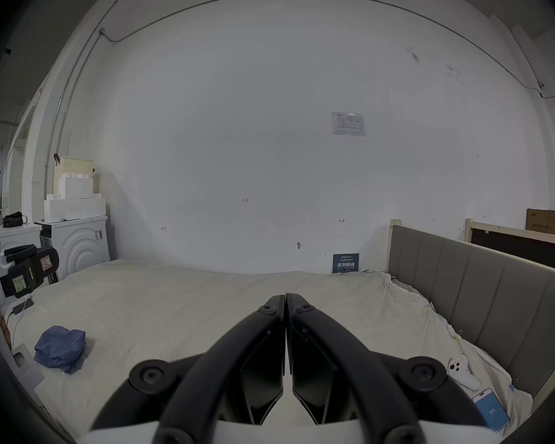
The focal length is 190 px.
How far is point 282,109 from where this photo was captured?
1.097 metres

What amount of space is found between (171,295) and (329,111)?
139.4 cm

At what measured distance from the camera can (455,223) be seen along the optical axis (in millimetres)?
1063

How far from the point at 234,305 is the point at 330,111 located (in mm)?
1242

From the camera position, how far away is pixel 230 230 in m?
1.211

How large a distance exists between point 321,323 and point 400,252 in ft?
3.504

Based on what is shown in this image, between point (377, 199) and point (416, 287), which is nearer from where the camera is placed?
point (416, 287)

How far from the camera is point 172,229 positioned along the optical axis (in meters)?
1.251

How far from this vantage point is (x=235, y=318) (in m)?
0.665

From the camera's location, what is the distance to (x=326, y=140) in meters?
1.098

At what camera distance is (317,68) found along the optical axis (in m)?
1.035

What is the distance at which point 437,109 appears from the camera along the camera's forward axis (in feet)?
3.184

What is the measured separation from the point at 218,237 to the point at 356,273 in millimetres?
908

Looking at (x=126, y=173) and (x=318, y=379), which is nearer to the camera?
(x=318, y=379)

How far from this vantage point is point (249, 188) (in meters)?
1.173

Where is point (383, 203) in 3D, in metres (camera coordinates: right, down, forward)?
(0.685, -0.113, 1.110)

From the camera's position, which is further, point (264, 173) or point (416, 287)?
point (264, 173)

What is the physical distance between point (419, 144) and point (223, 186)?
1414 millimetres

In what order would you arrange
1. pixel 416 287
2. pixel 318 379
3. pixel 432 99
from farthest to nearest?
pixel 432 99
pixel 416 287
pixel 318 379

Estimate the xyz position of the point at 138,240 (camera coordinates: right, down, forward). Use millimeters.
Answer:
(-1142, 162, 1295)

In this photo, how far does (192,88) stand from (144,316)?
1.487 meters

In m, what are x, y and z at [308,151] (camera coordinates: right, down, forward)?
(0.188, -0.435, 1.117)

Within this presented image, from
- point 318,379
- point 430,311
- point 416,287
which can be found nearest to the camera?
point 318,379
